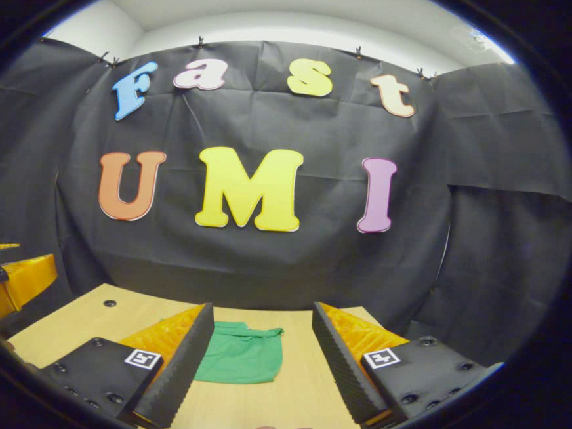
I need to know which is nearer the camera, the shirt at column 244, row 358 or the point at column 214, row 299. Answer: The shirt at column 244, row 358.
Where along the depth axis is the point at column 382, row 265, counting from the camera? Answer: Roughly 753 mm.
Depth reading at the point at column 389, row 166? Answer: Roughly 737 mm.
From the camera, how far is the point at column 308, row 188? Answer: Roughly 710 mm.
Find the distance between the point at column 262, row 75 and the camera. Answer: Roughly 692 mm.
Report the depth value at the point at column 104, row 178. Answer: Roughly 575 mm.
Give me the direct distance from the shirt at column 244, row 358 to the point at column 382, row 265. Answer: Roughly 619 mm.
If you stretched a string from the point at column 132, row 178 straight to the point at column 308, row 188, how long would it be? Answer: Roughly 639 mm.
